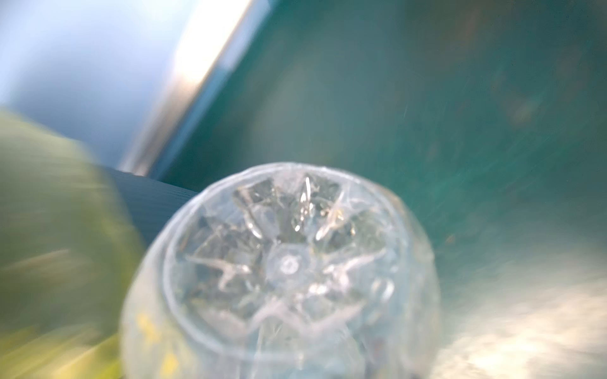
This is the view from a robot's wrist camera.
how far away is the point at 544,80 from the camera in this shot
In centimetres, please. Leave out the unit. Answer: 20.4
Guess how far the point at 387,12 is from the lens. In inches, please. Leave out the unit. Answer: 10.8
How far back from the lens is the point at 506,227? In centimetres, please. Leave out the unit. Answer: 20.7
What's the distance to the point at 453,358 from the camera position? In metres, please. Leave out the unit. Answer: 0.218
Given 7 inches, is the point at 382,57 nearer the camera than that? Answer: no
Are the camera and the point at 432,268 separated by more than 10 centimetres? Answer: yes
